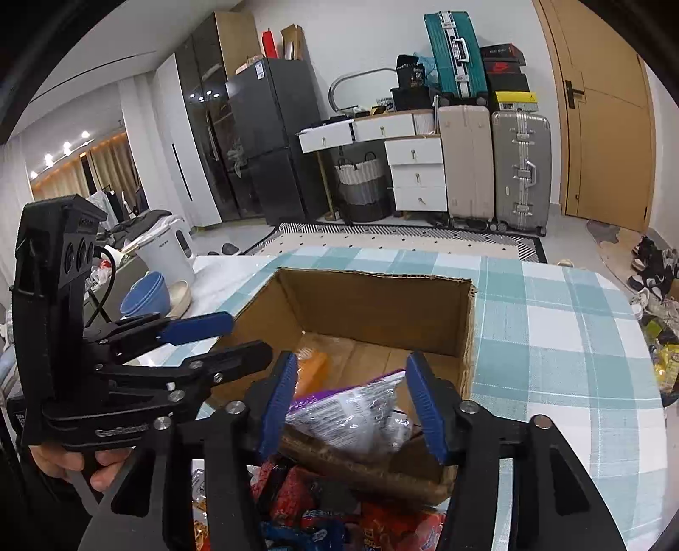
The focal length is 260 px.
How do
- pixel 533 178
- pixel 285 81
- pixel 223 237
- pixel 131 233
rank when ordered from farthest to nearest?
pixel 223 237, pixel 285 81, pixel 131 233, pixel 533 178

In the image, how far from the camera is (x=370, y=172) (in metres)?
1.879

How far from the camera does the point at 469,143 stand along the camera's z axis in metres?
1.329

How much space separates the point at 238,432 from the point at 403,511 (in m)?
0.152

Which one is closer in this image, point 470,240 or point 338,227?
point 470,240

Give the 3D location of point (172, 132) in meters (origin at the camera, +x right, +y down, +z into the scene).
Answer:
(-2.524, -2.280, 2.503)

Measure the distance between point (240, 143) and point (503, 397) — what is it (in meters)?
3.060

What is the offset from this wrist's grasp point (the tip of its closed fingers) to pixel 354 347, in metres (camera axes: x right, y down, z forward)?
(0.003, 0.030, 0.188)

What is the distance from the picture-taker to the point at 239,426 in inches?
2.57

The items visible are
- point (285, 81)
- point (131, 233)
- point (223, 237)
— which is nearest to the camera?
point (131, 233)

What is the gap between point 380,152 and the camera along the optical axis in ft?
6.296

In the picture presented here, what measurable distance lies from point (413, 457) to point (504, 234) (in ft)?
5.653

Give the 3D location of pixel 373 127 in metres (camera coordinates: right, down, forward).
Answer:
(0.159, -1.173, 1.573)

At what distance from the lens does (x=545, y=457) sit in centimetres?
4.7

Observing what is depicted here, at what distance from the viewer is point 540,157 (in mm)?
1145

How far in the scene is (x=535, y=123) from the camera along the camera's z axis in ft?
3.393

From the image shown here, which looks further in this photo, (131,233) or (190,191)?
(190,191)

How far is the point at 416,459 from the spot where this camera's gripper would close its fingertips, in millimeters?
142

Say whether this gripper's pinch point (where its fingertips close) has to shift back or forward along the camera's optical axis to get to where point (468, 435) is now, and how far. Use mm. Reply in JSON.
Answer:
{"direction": "back", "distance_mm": 65}

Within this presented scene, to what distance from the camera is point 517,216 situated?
143.1cm

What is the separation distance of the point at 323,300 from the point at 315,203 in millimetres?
2273

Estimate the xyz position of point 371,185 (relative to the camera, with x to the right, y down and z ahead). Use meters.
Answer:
(0.158, -0.852, 1.932)

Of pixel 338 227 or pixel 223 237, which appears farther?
pixel 223 237

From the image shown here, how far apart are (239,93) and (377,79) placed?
130.7 cm

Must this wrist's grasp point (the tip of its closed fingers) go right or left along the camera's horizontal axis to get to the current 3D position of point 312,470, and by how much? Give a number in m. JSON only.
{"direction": "left", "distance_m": 0.032}

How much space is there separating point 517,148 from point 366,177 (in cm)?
115.2

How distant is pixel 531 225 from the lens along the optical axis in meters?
1.415
